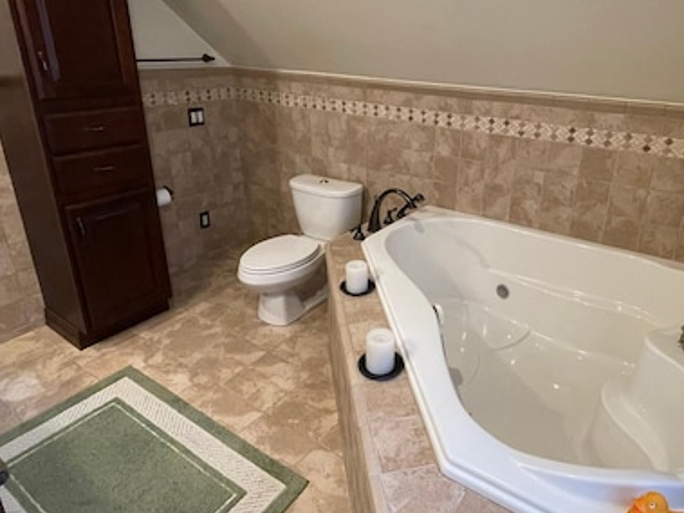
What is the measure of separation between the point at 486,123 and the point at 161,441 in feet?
6.00

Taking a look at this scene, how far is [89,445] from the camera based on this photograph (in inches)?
73.0

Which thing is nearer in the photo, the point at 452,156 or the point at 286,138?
the point at 452,156

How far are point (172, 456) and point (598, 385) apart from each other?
1.60m

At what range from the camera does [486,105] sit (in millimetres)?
2001

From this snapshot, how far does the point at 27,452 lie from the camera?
6.05ft

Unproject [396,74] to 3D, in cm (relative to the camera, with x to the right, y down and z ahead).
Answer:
(28, -90, 220)

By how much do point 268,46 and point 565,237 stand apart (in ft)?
5.98

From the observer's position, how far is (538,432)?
1.63 m

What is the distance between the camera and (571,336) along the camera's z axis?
6.35ft

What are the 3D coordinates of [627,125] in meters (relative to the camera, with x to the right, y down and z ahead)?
(1.14, -0.52, 1.68)

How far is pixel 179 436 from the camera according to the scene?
186 centimetres

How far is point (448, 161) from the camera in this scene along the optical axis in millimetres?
2228

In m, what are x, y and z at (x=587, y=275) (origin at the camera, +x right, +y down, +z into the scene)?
(1.08, 0.08, 1.91)

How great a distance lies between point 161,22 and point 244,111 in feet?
2.20

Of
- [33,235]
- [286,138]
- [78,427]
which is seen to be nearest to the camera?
[78,427]

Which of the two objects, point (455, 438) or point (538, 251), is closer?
point (455, 438)

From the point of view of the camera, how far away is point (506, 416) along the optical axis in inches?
66.9

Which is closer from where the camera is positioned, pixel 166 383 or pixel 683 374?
pixel 683 374

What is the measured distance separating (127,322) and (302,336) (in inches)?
33.7

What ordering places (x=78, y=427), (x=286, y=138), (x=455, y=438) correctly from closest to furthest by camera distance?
(x=455, y=438)
(x=78, y=427)
(x=286, y=138)

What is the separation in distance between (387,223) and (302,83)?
3.14 feet

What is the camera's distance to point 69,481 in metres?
1.73
